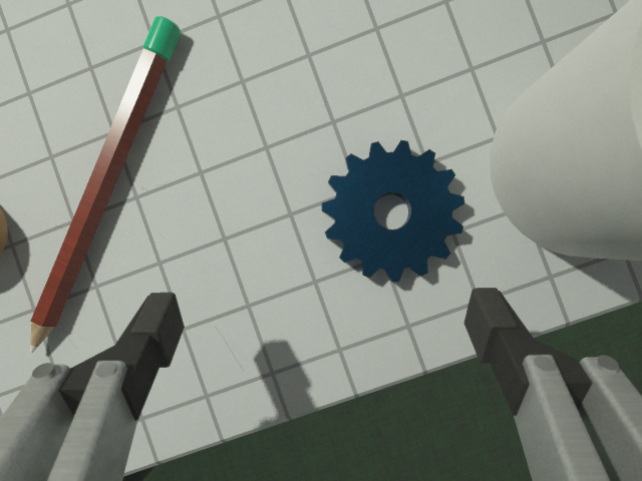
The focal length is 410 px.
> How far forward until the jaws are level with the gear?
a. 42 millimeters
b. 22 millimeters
a. 42 millimeters
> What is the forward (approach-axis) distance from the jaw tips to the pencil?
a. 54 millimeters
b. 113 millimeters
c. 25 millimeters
a. 54 millimeters
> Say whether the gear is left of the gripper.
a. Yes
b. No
b. No
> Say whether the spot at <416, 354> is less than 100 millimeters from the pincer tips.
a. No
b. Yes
b. Yes
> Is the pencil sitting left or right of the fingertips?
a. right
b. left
b. left
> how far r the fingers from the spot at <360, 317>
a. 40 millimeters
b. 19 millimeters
a. 40 millimeters
